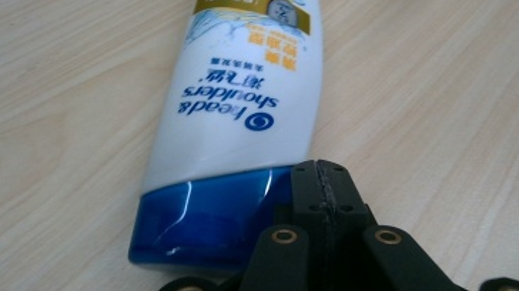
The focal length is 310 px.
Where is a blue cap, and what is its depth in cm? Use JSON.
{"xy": [204, 218], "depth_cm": 10.5}
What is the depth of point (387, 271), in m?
0.059
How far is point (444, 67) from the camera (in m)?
0.169
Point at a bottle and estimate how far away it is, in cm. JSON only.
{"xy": [240, 113], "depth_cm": 11.7}
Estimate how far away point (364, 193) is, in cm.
13.4
